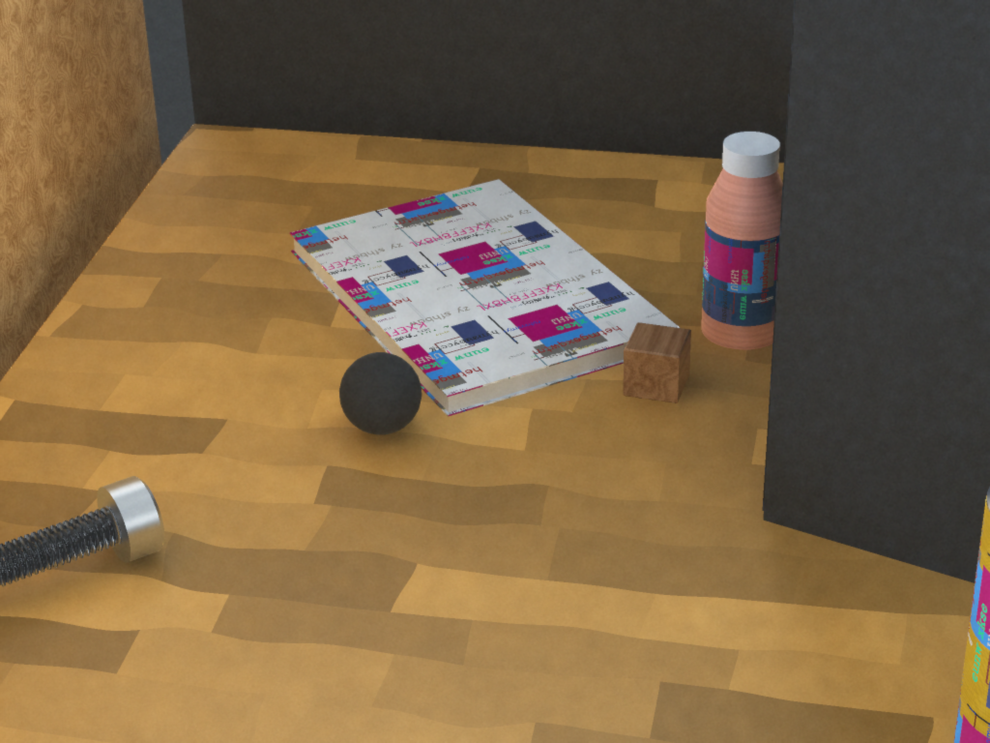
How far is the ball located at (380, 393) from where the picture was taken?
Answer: About 103.0 centimeters from the camera.
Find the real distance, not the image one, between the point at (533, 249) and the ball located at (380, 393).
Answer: Just about 20.5 centimeters.
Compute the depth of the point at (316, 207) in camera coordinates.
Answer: About 127.9 centimeters.
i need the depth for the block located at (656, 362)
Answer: About 106.7 centimeters.
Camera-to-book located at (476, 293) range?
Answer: It's about 115.5 centimeters away.
